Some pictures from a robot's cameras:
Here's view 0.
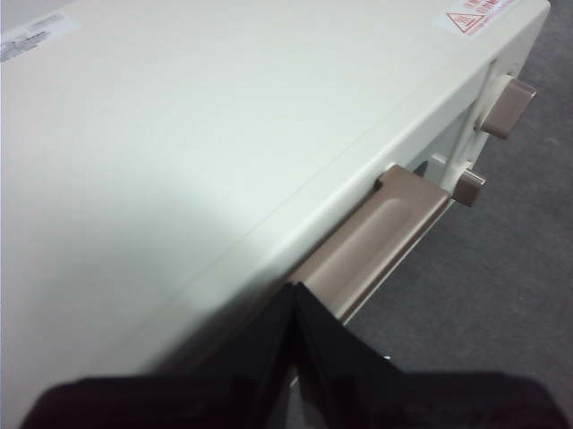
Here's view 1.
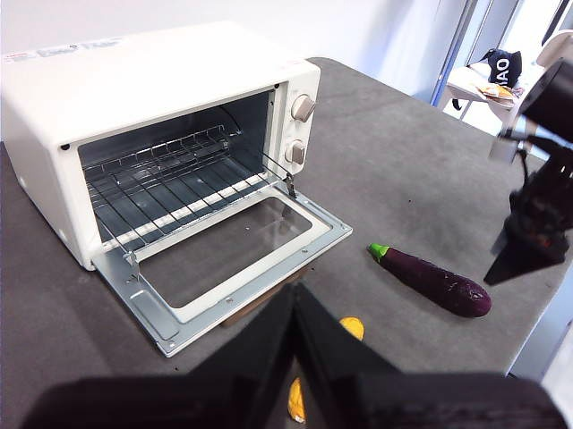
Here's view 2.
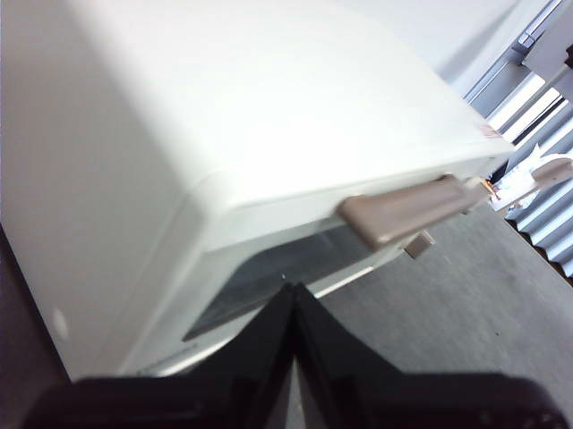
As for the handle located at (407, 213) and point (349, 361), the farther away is the handle located at (407, 213).
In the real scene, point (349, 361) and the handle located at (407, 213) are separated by 14.4 centimetres, point to point.
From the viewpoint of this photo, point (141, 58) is 15.3 centimetres away.
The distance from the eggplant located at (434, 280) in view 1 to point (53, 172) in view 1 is 45.2 centimetres.
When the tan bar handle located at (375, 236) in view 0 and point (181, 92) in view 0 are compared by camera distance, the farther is point (181, 92) in view 0.
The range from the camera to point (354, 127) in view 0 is 16.6 centimetres.
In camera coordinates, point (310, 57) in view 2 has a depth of 25.6 centimetres.
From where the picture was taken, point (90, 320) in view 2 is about 19.7 centimetres away.
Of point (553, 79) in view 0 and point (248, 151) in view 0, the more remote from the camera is point (553, 79) in view 0.
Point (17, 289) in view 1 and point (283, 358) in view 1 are 50.0 centimetres apart.
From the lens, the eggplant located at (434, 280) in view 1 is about 53.0 centimetres away.
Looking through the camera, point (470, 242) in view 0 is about 37.0 centimetres away.
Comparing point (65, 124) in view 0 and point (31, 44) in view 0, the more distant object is point (31, 44) in view 0.
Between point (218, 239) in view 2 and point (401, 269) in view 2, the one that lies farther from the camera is point (401, 269) in view 2.
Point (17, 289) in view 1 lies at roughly 47.9 centimetres from the camera.
